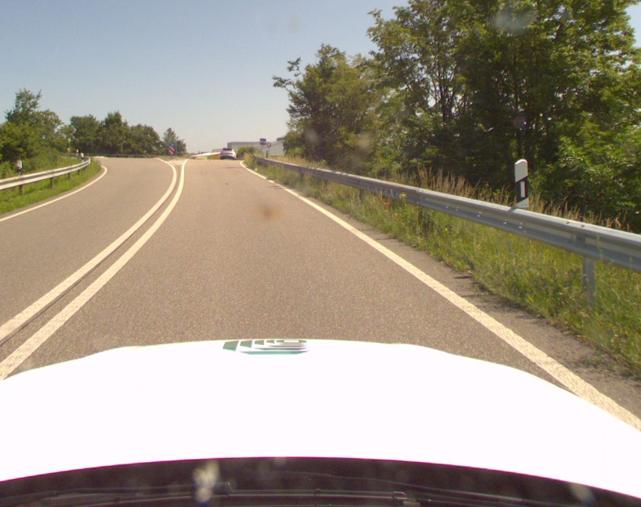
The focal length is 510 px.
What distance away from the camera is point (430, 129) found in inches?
645

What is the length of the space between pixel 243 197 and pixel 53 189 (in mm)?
7999

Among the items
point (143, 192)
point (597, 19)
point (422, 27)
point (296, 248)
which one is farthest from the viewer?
point (422, 27)

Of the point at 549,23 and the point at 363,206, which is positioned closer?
the point at 363,206

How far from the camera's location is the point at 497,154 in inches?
632

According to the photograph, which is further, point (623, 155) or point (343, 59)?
point (343, 59)

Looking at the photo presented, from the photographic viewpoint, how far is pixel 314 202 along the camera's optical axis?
1395 cm

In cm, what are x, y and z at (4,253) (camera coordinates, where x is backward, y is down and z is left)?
(-768, 5, 495)

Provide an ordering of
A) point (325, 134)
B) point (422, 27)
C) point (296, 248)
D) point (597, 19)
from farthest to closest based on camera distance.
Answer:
point (325, 134) > point (422, 27) > point (597, 19) > point (296, 248)

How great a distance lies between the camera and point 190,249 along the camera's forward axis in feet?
25.6

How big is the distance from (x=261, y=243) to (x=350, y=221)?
111 inches

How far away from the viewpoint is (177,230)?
9461mm

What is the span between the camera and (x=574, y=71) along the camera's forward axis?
46.8 ft

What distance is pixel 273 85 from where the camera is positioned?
35122 mm

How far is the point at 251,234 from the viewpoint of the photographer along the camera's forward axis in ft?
29.8

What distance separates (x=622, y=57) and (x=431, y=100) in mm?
8837

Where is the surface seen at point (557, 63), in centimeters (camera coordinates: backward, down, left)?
(-1164, -419, -527)

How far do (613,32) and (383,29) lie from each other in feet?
25.6

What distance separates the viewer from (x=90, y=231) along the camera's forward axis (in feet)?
31.3

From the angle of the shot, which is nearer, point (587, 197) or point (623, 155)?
point (623, 155)

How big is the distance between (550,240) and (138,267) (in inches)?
190

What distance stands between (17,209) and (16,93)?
2331 cm

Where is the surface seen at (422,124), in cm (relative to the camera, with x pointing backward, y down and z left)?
(-1648, -405, -322)
